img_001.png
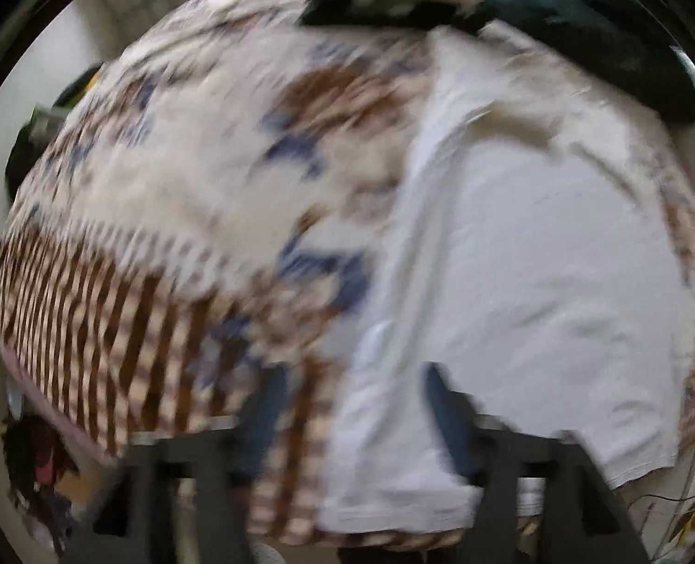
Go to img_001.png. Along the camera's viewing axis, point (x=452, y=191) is 8.0 inches out.
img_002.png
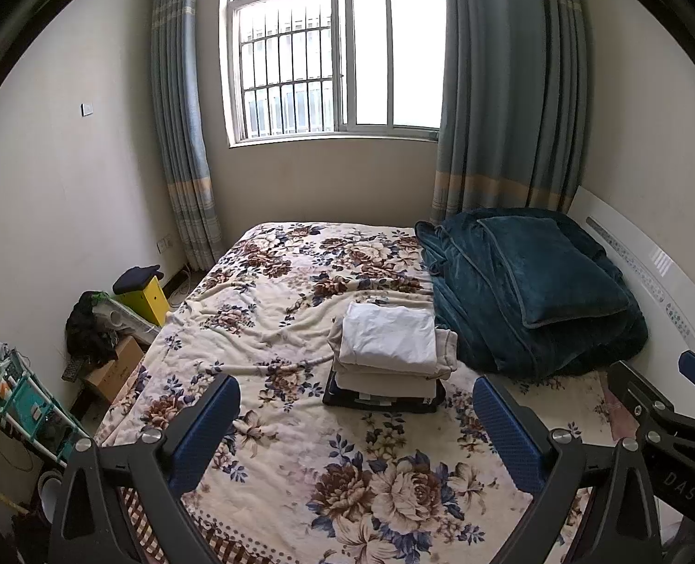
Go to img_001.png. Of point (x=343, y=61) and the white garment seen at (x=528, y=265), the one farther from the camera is point (x=343, y=61).
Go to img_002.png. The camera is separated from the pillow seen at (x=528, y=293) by 30.2 inches.
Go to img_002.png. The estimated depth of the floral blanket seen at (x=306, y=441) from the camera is 26.0 inches.
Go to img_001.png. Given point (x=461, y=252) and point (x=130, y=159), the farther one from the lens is point (x=130, y=159).
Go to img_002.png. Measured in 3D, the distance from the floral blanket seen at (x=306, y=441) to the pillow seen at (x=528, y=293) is 31.2 inches.
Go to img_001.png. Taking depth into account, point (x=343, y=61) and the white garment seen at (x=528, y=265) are 11.6 inches apart.
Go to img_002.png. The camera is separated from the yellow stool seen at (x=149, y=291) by 59.6 inches.
